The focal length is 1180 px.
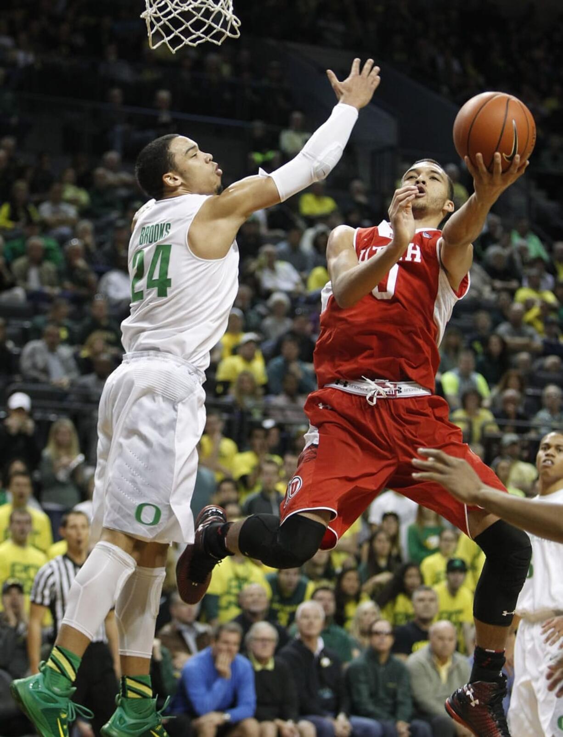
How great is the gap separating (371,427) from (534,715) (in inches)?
93.3

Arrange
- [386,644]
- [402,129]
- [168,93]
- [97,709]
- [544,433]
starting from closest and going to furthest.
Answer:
1. [97,709]
2. [386,644]
3. [544,433]
4. [168,93]
5. [402,129]

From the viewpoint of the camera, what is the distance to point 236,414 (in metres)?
11.9

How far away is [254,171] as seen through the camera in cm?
1645

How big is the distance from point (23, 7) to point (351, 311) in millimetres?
13976

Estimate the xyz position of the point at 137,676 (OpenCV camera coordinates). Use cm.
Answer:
(-61, 131, 501)

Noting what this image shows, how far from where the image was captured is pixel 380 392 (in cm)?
536

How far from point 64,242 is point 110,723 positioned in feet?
31.7

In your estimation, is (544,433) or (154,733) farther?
(544,433)

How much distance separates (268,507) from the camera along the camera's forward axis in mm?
10375

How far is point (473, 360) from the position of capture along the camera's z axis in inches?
547

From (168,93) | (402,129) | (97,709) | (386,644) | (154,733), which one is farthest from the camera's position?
(402,129)

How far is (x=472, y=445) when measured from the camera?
1222cm

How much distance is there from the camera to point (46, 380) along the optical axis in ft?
37.9

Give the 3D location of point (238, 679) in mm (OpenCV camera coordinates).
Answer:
(-319, 2287, 8672)

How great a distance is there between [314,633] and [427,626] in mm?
1207

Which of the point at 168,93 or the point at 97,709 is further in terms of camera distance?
the point at 168,93

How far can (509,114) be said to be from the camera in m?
5.09

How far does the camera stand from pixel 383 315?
213 inches

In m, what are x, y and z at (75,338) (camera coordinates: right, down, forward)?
(-2.14, -0.31, 12.21)

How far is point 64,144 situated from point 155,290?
11493mm

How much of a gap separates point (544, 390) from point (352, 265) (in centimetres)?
901
